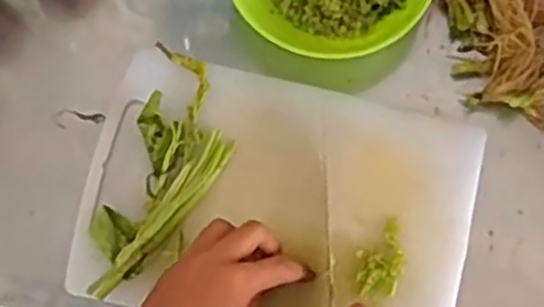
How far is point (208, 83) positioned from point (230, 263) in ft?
0.547

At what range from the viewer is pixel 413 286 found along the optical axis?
24.99 inches

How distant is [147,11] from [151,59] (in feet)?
1.363

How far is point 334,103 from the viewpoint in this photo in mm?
670

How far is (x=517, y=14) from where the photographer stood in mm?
650

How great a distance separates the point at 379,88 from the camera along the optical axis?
0.700 metres

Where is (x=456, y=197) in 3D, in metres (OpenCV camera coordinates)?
(0.149, 0.036, 0.652)

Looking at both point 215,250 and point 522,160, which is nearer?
point 215,250

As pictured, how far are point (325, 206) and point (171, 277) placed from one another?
13.9 cm

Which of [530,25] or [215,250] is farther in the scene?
[530,25]

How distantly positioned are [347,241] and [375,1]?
0.195 m

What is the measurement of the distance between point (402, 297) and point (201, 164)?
190mm

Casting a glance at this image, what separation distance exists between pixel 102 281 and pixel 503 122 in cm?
35.0

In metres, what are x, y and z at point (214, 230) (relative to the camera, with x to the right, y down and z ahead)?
(-0.043, 0.057, 0.606)

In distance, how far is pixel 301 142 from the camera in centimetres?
66.3

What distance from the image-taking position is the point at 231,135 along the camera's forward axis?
0.660 m

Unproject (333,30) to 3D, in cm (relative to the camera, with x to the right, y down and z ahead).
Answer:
(5.1, -10.1, 66.1)

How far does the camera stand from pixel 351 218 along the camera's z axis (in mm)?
645

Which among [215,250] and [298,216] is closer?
[215,250]

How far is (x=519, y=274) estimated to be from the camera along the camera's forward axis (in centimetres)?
63.9

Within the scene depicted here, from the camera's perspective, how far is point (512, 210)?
65.4 centimetres
